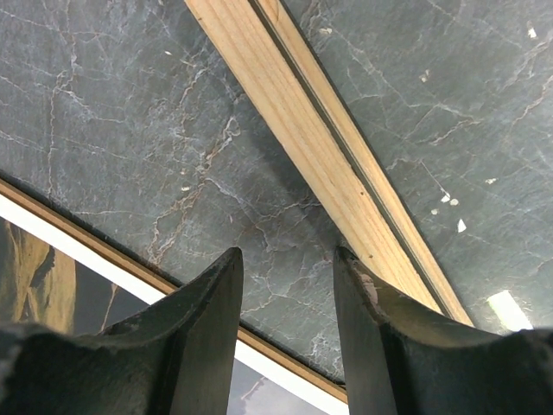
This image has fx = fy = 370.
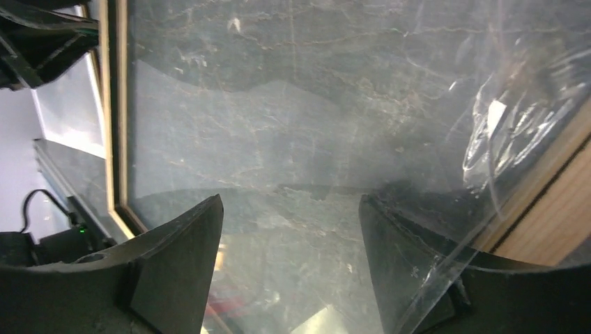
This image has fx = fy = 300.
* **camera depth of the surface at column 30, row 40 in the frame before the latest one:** 13.9cm.
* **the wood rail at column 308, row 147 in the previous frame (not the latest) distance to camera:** 12.7cm.
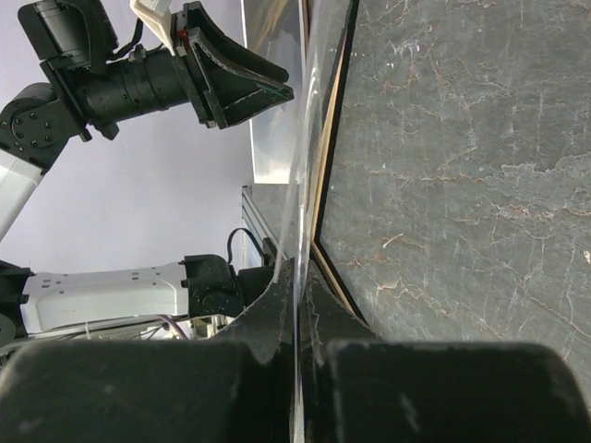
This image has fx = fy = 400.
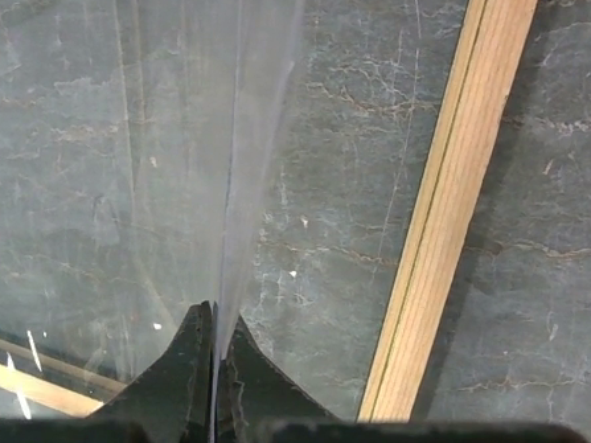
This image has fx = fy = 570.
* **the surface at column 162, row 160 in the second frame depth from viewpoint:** 28.3cm.
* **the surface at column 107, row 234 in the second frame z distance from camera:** 45.4cm.
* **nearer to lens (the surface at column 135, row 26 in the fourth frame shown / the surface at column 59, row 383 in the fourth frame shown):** The surface at column 135, row 26 in the fourth frame shown.
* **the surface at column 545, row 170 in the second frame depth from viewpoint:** 10.3cm.
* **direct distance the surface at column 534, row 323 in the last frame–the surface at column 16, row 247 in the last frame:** 24.6cm.
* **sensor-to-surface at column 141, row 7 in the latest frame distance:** 23.9cm.
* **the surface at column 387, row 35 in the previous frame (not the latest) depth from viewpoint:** 29.2cm.
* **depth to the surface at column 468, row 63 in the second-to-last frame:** 22.0cm.
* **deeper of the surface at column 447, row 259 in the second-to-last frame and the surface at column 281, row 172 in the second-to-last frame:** The surface at column 281, row 172 in the second-to-last frame.
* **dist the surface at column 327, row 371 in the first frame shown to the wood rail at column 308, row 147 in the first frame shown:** 11.5cm.
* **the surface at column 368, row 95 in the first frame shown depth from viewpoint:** 12.0cm.
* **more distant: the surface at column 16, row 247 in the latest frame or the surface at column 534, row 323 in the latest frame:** The surface at column 16, row 247 in the latest frame.
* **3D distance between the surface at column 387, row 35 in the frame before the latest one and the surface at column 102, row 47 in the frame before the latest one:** 25.7cm.
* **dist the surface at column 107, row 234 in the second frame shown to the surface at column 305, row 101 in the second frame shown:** 43.2cm.
